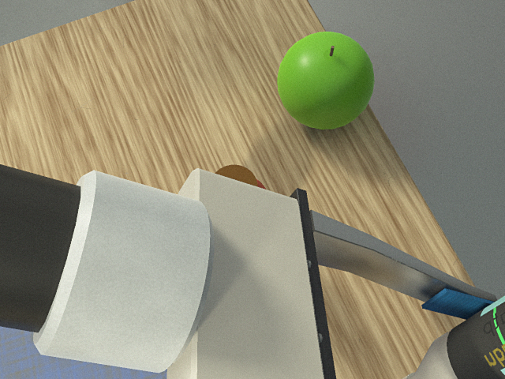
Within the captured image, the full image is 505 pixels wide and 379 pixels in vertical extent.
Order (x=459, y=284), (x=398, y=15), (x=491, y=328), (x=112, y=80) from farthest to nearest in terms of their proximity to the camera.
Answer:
(x=398, y=15)
(x=112, y=80)
(x=459, y=284)
(x=491, y=328)

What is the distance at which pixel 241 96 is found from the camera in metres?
0.493

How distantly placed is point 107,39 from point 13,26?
3.178 feet

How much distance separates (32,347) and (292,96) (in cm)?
27.6

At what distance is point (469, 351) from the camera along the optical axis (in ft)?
0.870

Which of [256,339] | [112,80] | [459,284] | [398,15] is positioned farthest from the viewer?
[398,15]

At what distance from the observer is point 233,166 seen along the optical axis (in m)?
0.345

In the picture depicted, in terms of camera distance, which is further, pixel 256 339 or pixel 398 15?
pixel 398 15

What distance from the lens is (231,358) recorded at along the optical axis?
0.605 feet

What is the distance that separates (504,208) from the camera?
1158 millimetres

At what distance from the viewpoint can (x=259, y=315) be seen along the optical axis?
0.201 meters

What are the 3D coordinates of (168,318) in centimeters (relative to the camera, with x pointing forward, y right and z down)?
(17.4, -2.7, 4.1)

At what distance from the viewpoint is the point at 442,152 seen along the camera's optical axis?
3.959 feet

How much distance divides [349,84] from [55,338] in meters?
0.313

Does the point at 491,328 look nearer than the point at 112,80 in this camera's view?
Yes

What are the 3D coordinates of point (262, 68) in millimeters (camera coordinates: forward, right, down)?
(504, 9, -112)

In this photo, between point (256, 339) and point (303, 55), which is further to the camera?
point (303, 55)

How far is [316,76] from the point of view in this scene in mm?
419

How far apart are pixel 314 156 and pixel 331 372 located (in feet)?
0.936

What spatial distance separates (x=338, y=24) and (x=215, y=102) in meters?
0.935

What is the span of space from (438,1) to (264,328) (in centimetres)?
134.9

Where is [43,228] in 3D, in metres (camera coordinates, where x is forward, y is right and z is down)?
(0.167, -0.064, 0.012)

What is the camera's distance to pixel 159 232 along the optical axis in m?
0.177
